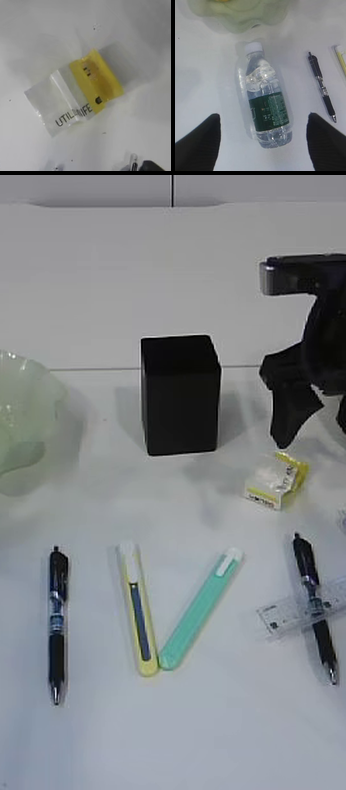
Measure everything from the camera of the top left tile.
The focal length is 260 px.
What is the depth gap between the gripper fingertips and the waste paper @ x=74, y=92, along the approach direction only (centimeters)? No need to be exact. around 6 centimeters
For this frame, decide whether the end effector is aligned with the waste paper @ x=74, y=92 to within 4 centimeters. yes
